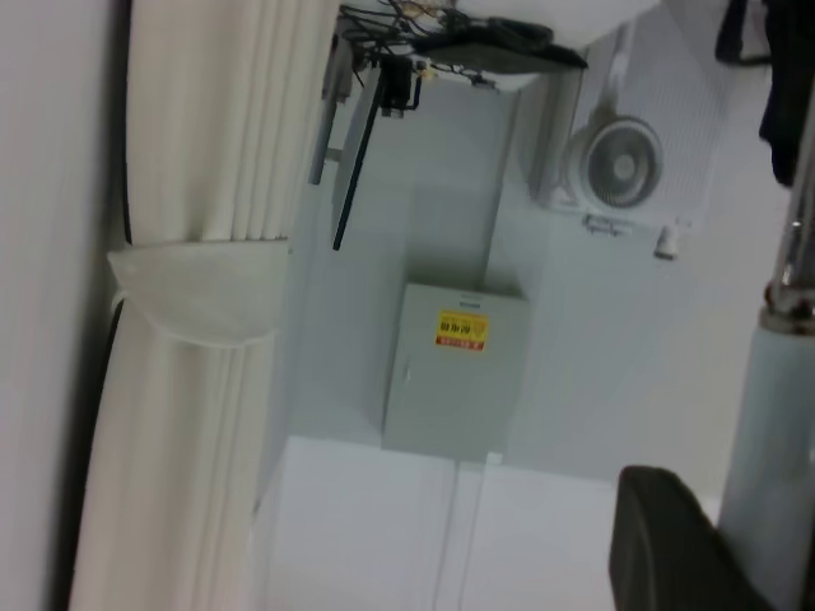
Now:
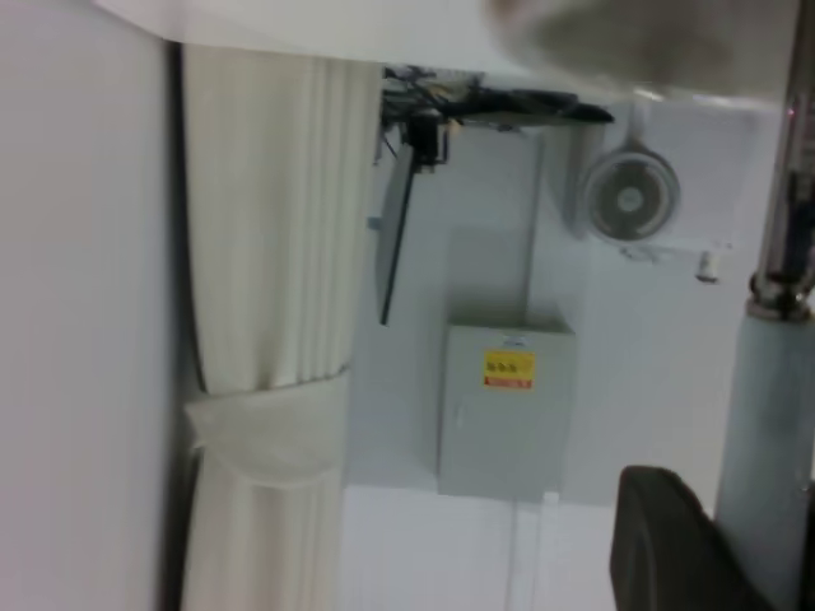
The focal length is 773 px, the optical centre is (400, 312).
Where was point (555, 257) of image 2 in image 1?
[518, 223]
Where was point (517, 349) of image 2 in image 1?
[472, 311]
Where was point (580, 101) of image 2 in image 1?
[556, 41]
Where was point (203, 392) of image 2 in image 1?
[127, 243]
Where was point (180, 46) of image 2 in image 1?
out of view
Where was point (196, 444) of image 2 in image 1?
[117, 298]
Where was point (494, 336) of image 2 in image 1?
[450, 296]
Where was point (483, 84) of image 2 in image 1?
[459, 6]
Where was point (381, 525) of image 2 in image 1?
[321, 477]
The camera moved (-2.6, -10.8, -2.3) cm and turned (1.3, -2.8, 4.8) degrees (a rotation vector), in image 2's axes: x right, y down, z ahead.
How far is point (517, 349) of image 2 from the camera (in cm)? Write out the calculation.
Match in image 1: (472, 311)
Lens distortion: small
Without the rotation = (472, 311) rotated by (-1.3, 2.8, -4.8) degrees = (511, 321)
Shift in y = 321 − 349 = -28 px
Pixels from centre = 321 − 312 = 9 px
Depth = (focal length × move down − pixels from centre × move ahead) / shift = (773 × (-10.8) − 9 × (-2.3)) / (-28) = (-8348.4 − (-20.7)) / (-28) = -8327.7 / (-28) = 297.4 cm
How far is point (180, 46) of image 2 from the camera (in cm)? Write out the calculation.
Match in image 1: out of view, so can't triangulate
Estimated depth ≈ 68.6 cm
